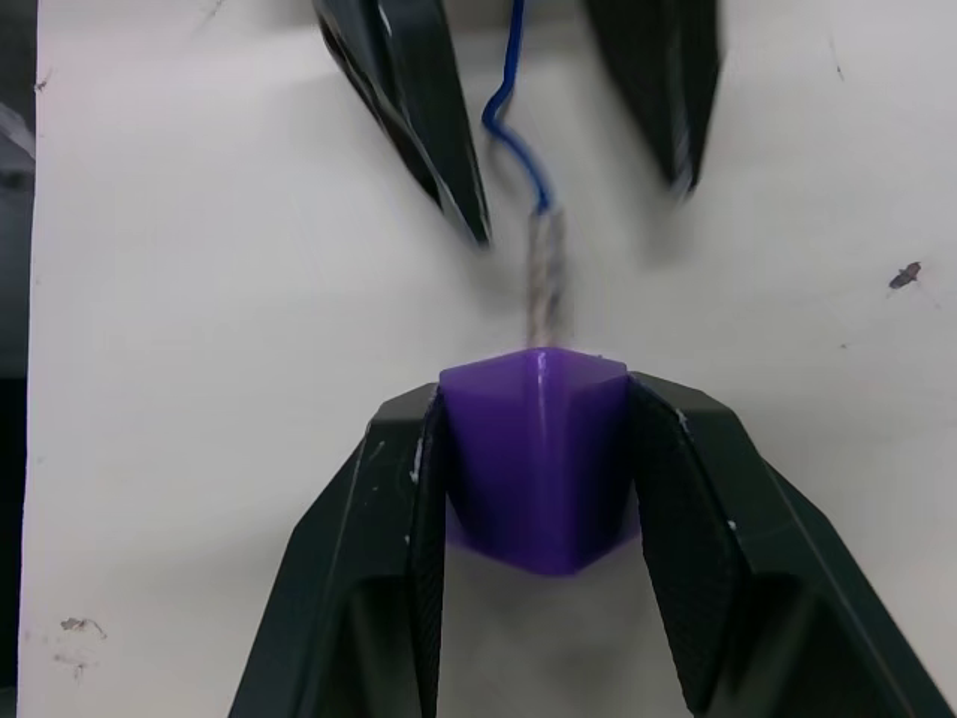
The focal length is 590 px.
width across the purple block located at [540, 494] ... 2 centimeters
